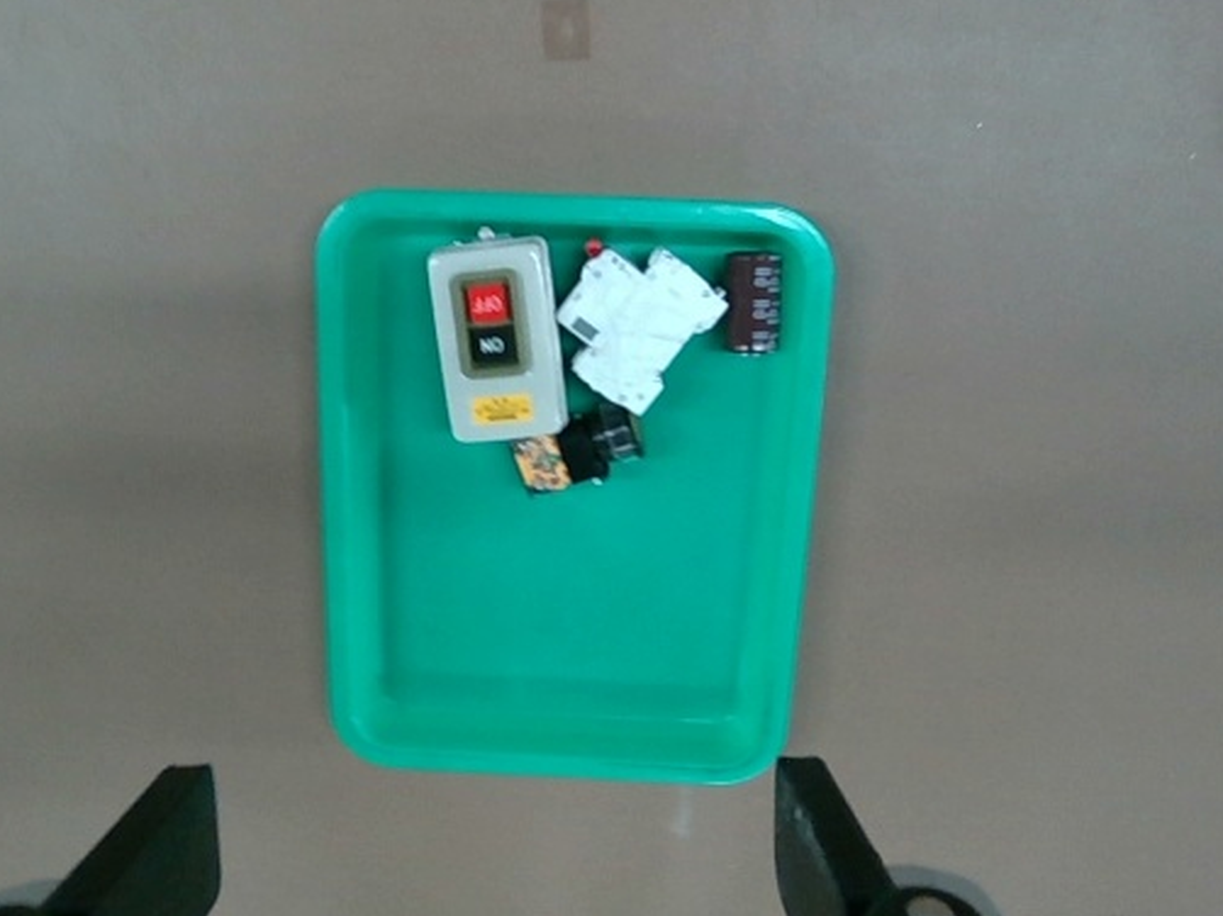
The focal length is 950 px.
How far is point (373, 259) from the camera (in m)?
0.503
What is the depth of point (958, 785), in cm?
57.8
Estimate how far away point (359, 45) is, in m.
0.482
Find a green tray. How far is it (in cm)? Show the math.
Location: (593, 629)
Edge pixels: (554, 773), (578, 199)
Size in pixels = sqrt((578 - 554)^2 + (773 - 199)^2) = 575 px
Actual size ≈ 32.9 cm
Distance from the camera = focal length * actual size / size in pixels = 950 * 32.9 / 575 = 54.4 cm
